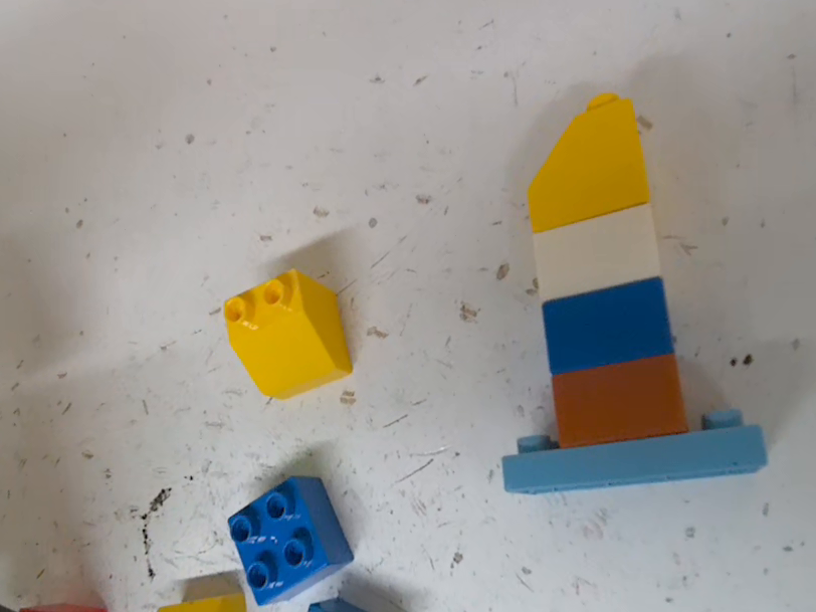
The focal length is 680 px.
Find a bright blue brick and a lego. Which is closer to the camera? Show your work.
Bright blue brick: pixel (611, 325), depth ≈ 18.2 cm
Lego: pixel (282, 321), depth ≈ 23.2 cm
Compare the depths: 18.2 < 23.2
Closer: bright blue brick
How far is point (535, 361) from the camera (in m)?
0.223
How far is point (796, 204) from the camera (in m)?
0.197
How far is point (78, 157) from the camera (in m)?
0.336
